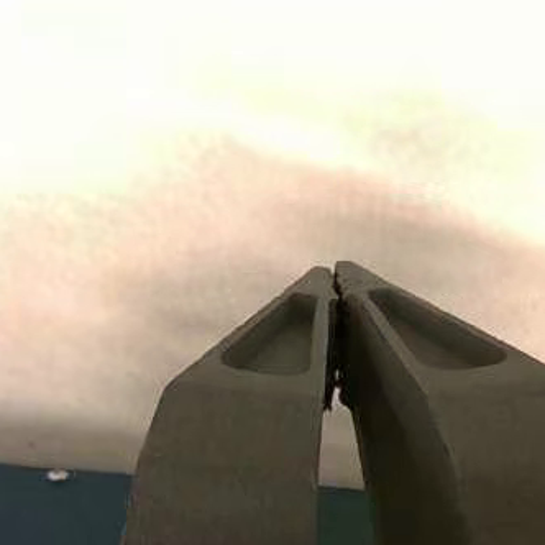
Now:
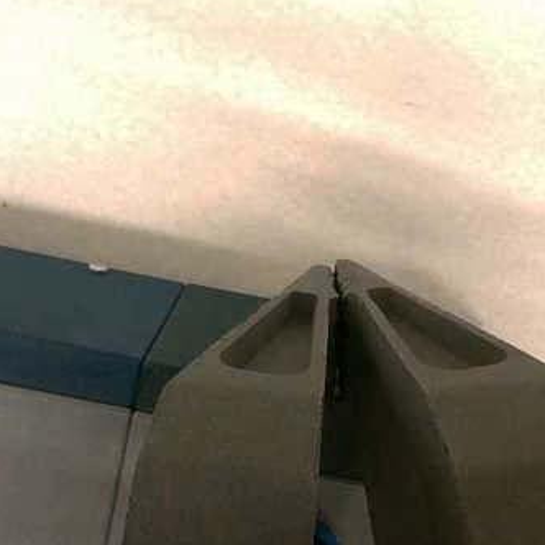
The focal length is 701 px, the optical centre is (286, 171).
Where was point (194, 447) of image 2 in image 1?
on the gripper
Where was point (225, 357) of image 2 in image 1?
on the gripper
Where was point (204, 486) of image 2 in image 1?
on the gripper
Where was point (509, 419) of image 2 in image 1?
on the gripper
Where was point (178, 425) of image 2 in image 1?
on the gripper
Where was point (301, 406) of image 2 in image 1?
on the gripper
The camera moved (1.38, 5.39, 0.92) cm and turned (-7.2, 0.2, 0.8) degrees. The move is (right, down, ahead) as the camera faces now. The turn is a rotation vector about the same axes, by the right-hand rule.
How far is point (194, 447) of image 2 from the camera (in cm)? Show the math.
Match in image 1: it moves with the camera, so can't triangulate
Estimated depth ≈ 7.2 cm
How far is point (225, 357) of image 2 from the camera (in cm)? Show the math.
Match in image 1: it moves with the camera, so can't triangulate
Estimated depth ≈ 9.2 cm
